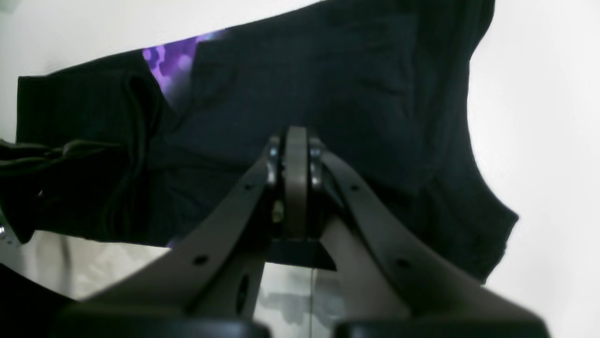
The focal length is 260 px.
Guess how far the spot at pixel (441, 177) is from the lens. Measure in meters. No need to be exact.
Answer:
0.15
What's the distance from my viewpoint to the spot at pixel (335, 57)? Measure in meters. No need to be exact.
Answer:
0.17
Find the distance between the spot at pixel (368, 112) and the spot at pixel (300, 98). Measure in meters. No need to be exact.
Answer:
0.05
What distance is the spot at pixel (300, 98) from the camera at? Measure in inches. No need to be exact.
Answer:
7
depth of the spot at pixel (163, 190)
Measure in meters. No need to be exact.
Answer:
0.20
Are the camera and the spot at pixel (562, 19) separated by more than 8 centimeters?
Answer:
yes
